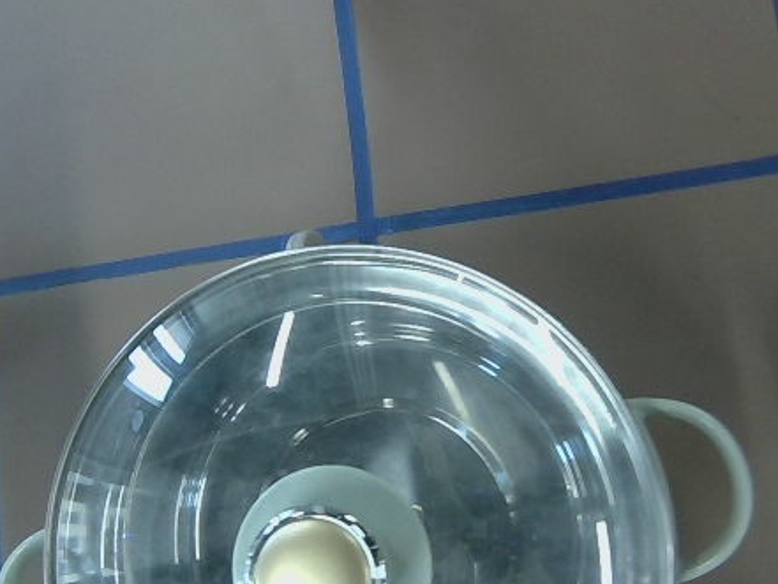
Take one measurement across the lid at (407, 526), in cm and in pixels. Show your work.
Real size: about 25.1 cm
Edge pixels: (48, 526), (671, 526)
Size in pixels = 671 - 48 = 623 px
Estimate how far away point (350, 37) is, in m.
0.480
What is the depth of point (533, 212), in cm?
45.8
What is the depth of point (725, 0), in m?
0.453
